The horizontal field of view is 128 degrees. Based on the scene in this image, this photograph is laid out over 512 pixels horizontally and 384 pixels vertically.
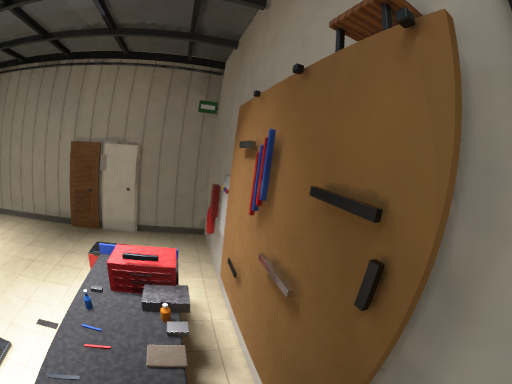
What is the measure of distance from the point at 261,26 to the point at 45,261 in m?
5.63

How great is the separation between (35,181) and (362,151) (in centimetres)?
750.2

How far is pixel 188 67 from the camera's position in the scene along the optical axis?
203.52 inches

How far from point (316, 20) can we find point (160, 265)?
2512 mm

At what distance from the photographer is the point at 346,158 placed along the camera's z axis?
793mm

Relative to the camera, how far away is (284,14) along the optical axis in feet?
6.27

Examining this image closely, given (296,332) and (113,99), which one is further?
(113,99)

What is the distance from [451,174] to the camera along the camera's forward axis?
411mm

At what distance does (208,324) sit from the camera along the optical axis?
9.241 feet

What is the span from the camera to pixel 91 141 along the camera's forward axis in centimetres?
475.4

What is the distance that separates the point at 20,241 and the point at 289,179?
6111 millimetres

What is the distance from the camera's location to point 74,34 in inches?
109.32

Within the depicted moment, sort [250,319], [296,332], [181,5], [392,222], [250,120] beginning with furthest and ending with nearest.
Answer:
[181,5] → [250,120] → [250,319] → [296,332] → [392,222]

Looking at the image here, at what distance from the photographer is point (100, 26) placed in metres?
3.05

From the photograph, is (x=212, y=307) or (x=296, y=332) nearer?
(x=296, y=332)

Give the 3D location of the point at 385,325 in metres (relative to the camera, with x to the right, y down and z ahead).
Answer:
(0.386, 0.398, 0.525)

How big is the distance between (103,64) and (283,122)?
5.50m

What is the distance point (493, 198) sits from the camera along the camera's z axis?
0.40 meters

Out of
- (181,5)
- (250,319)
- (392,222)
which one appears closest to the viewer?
(392,222)

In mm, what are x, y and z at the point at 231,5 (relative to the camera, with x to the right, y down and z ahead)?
(-391, -2977, 2792)

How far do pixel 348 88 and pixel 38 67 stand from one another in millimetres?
7236

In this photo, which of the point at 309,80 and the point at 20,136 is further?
the point at 20,136

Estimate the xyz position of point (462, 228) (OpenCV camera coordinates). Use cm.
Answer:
(64.1, 11.3, 49.9)
